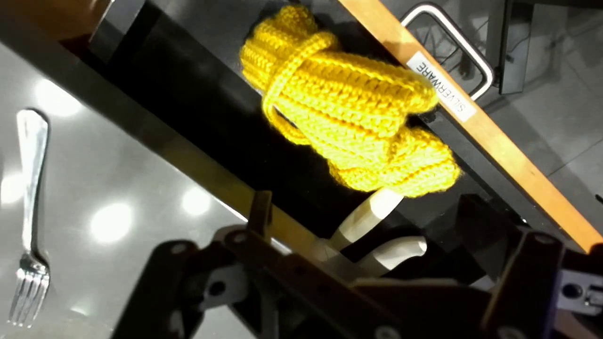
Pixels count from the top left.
**What is the depth value of the fork seen at (33, 188) in centimeters?**
26.7 cm

**Would the point at (115, 170) be more than 10 cm from the camera in this shot? (yes/no)**
yes

**In this image, is the point at (534, 120) over 240 cm away from the camera? (yes/no)**
no

**The fork seen at (33, 188) and the point at (87, 100): distance in centimeters?**
9.3 cm

**Give me the range from the camera to the point at (321, 296). Use centimeters.**
8.2 cm

**does the point at (361, 293) sit further than 10 cm away from the lens
(yes/no)**
no

**The point at (222, 99) or the point at (87, 100): which one is nearer the camera?**
the point at (87, 100)

**the depth at the point at (296, 50) in centimeters?**
24.7 cm

